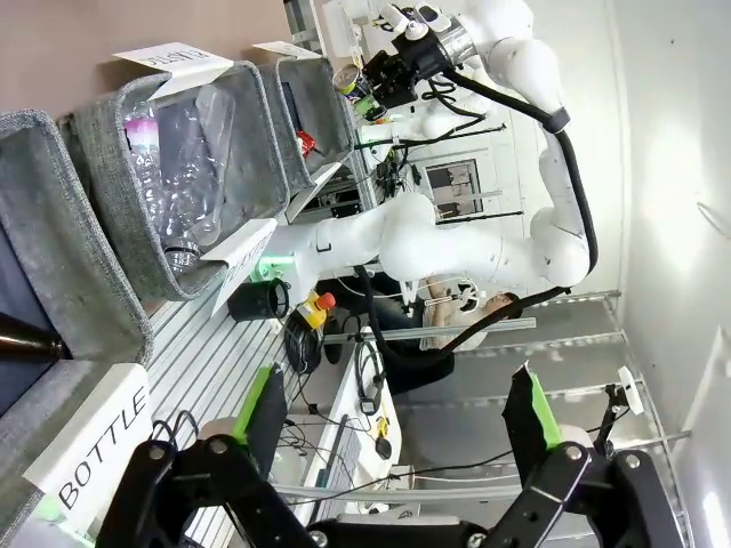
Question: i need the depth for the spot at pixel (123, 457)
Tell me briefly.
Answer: From where the picture was taken, the spot at pixel (123, 457) is about 28.0 centimetres away.

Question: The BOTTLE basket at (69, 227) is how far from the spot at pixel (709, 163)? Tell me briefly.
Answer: The spot at pixel (709, 163) and the BOTTLE basket at (69, 227) are 274.2 centimetres apart.

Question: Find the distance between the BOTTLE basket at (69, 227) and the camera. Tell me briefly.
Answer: The BOTTLE basket at (69, 227) lies at roughly 26.6 centimetres from the camera.

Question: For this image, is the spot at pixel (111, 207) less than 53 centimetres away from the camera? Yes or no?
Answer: yes

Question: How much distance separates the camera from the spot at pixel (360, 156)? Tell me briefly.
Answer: In this image, the depth of the spot at pixel (360, 156) is roughly 189.4 centimetres.

